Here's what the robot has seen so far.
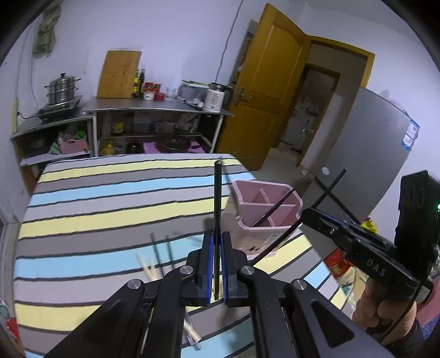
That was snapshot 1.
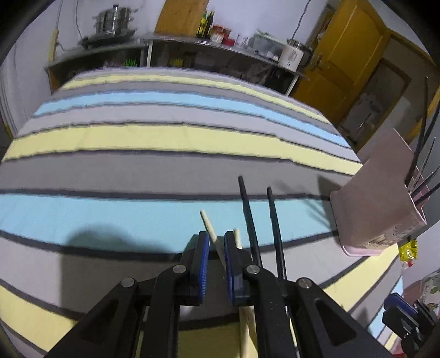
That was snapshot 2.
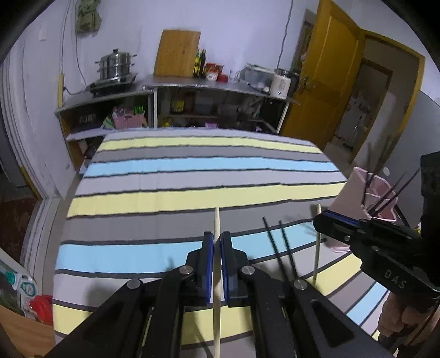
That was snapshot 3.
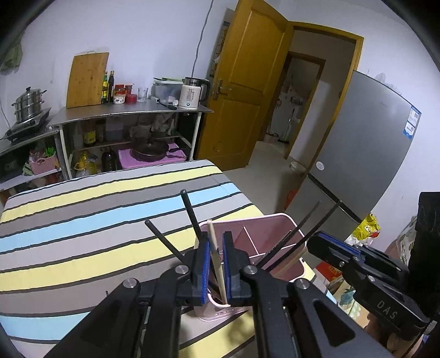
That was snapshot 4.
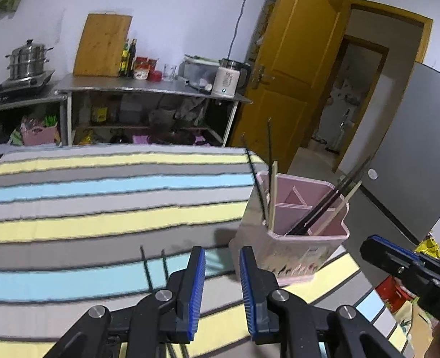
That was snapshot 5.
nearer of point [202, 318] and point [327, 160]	point [202, 318]
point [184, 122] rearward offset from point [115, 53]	43 cm
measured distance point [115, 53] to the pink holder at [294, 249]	149 cm
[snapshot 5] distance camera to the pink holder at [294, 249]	27 cm
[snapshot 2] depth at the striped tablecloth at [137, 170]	14 cm
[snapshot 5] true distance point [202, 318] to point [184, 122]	149 cm
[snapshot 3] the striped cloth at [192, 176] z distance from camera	34 cm
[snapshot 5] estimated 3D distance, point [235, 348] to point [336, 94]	396 cm
